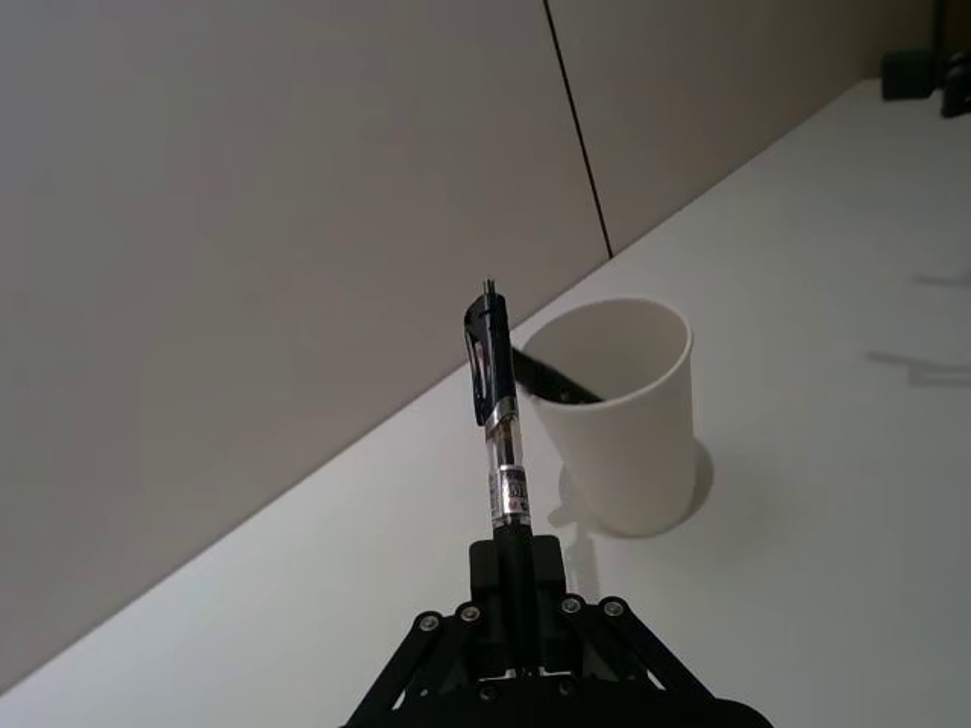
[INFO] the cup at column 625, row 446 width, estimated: 7 centimeters.
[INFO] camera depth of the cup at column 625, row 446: 27 centimeters.
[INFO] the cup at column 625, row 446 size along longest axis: 12 centimeters.
